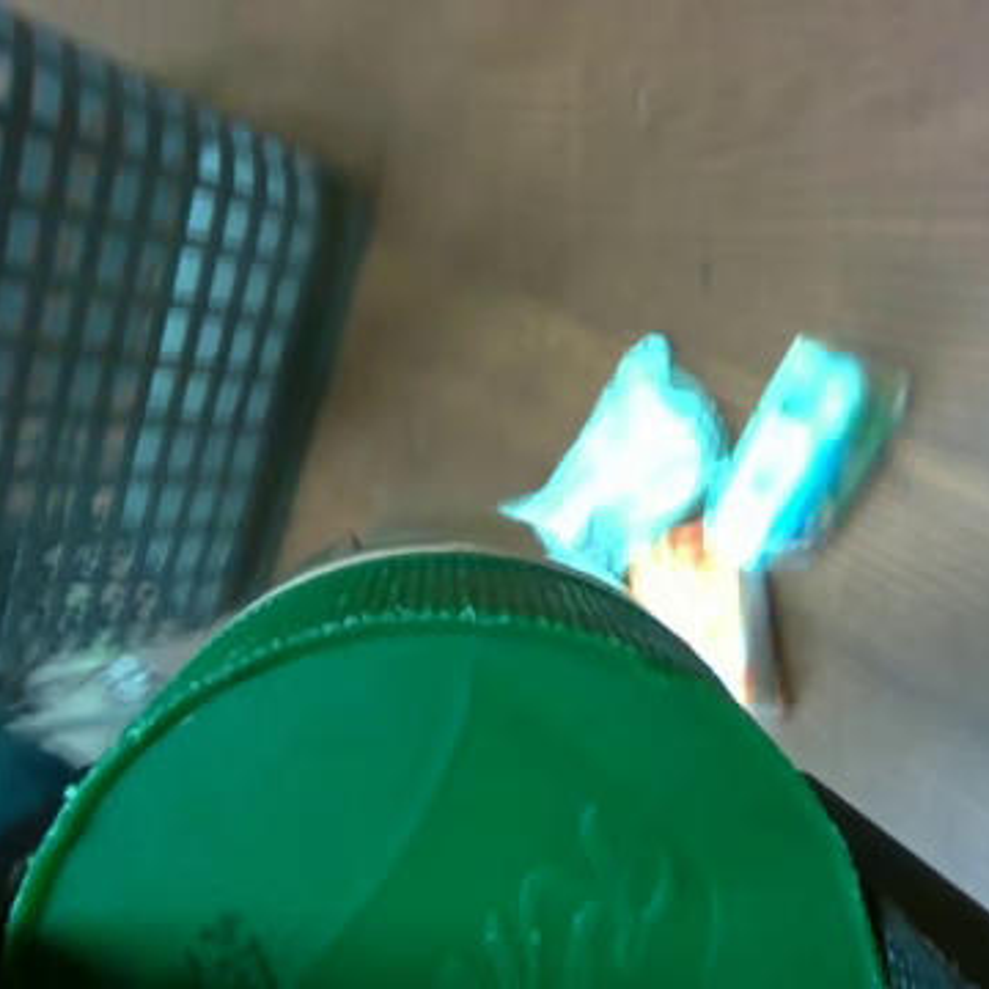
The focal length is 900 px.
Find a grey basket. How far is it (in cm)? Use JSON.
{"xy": [70, 333], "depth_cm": 49.2}
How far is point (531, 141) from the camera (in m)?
0.487
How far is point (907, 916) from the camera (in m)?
0.064
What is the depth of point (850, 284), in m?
0.341
